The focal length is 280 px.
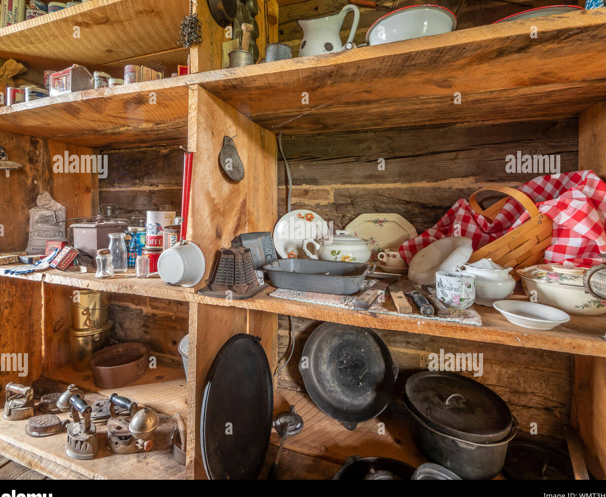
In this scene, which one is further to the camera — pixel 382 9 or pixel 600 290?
pixel 382 9

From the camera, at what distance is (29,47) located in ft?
3.90

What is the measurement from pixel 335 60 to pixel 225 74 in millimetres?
297

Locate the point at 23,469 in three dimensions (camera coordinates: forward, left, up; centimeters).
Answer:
(105, 104, -82)

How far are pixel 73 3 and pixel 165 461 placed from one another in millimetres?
1723

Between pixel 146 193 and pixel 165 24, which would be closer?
pixel 165 24

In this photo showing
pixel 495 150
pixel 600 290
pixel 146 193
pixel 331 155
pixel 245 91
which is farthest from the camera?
pixel 146 193

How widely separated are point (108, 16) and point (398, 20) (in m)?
0.97

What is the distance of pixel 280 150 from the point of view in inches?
49.9

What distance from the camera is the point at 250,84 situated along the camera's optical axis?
31.0 inches

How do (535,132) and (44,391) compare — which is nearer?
(535,132)

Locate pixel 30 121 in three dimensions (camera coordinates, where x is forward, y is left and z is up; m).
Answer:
(1.16, 1.09, 0.51)

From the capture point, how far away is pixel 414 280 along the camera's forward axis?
88 cm

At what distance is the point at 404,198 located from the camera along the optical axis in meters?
1.10

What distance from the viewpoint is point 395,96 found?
0.83 metres

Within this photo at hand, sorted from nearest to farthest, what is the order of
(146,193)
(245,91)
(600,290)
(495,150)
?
(600,290), (245,91), (495,150), (146,193)

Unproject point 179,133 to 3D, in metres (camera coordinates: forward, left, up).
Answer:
(1.27, 0.54, 0.50)

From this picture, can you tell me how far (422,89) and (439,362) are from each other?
95 centimetres

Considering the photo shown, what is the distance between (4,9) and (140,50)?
584 mm

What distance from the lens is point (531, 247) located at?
0.78 m

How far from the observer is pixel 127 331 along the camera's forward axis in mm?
1644

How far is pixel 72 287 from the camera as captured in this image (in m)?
1.61

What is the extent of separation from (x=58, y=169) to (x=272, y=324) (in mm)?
1381
